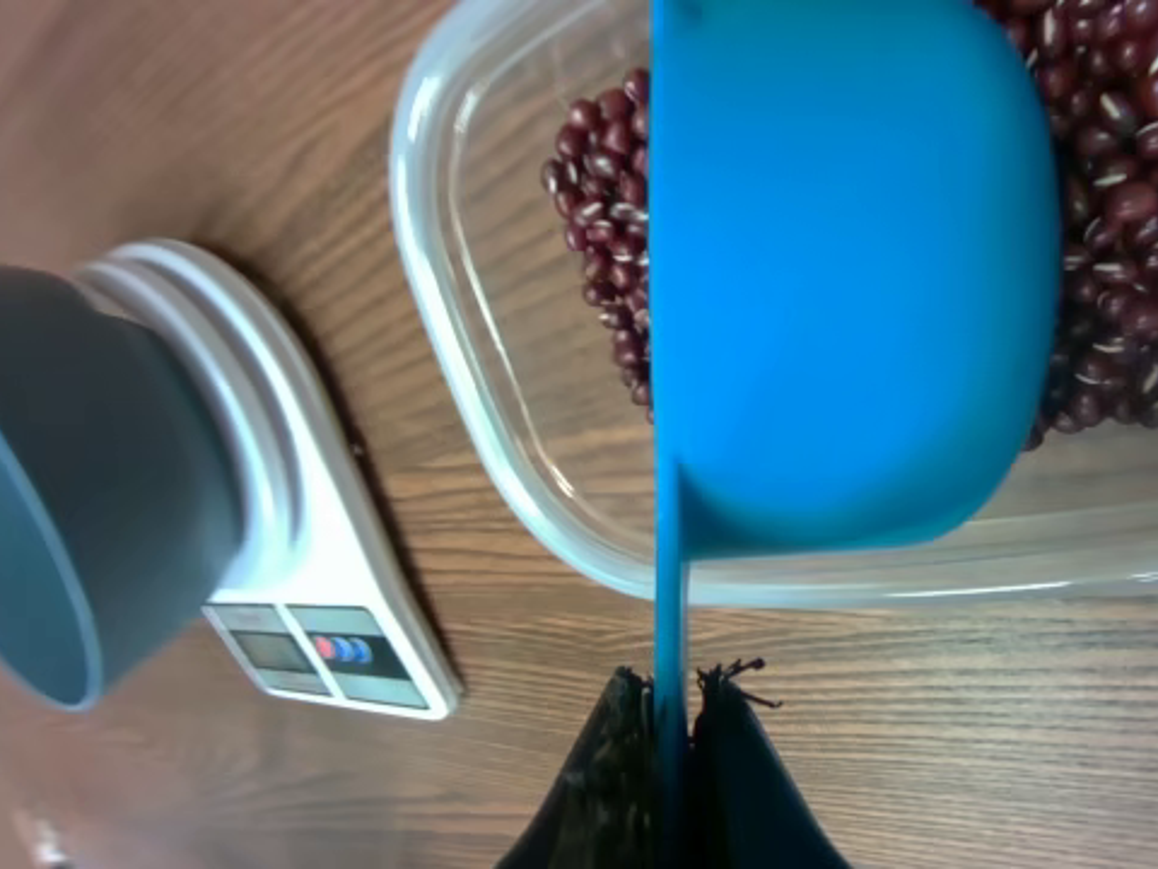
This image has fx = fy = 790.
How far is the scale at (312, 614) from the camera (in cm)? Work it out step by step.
Actual size ≈ 21.6 cm
Opposite edges: (145, 243), (359, 708)
Size in pixels = √((359 − 145)² + (708 − 243)²) = 512 px
Distance from the camera = focal length × actual size ÷ size in pixels = 790 × 21.6 ÷ 512 = 33.3 cm
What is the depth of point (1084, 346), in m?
0.130
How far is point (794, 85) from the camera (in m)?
0.097
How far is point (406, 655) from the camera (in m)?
0.316
